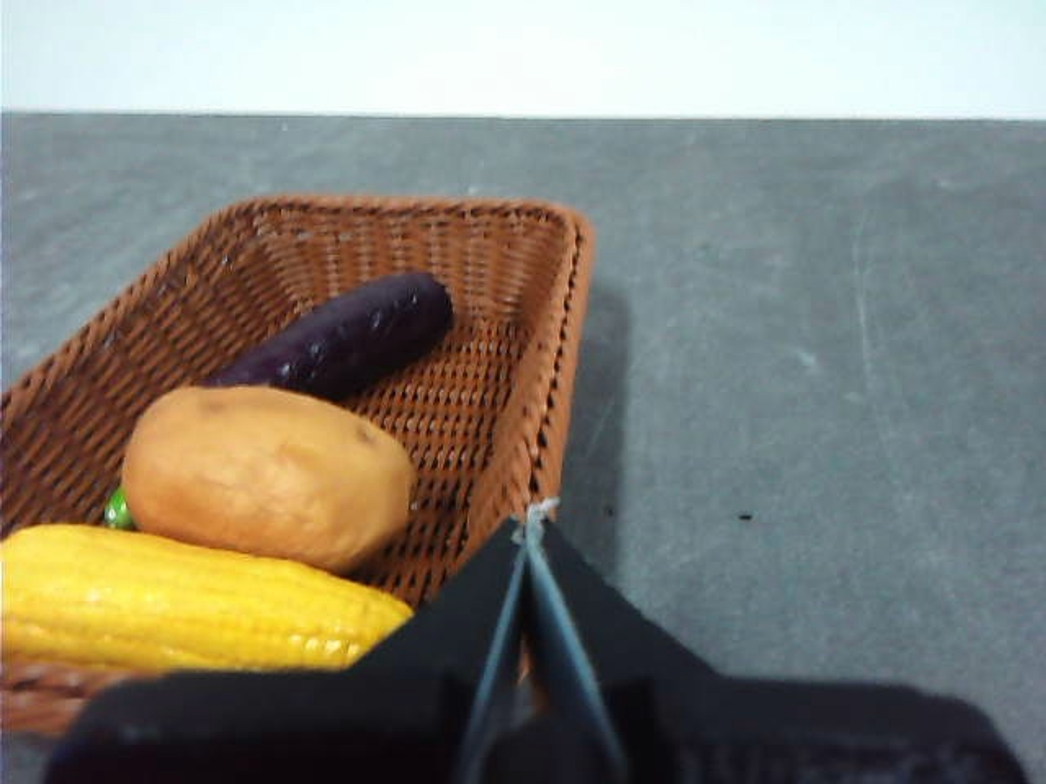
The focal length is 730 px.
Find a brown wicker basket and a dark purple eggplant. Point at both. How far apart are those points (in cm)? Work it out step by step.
Brown wicker basket: at (478, 412), depth ~ 32.7 cm
Dark purple eggplant: at (371, 330), depth ~ 31.8 cm
Gap in the image plane ~ 5.7 cm
Depth gap = 32.7 - 31.8 = 0.9 cm
Distance = sqrt(gap in the image plane**2 + depth gap**2) = sqrt(5.7**2 + 0.9**2) = 5.8 cm
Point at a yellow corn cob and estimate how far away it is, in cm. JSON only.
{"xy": [107, 596], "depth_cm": 19.5}
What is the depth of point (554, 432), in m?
0.234
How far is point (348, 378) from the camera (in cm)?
31.3
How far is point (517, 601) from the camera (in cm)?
10.4
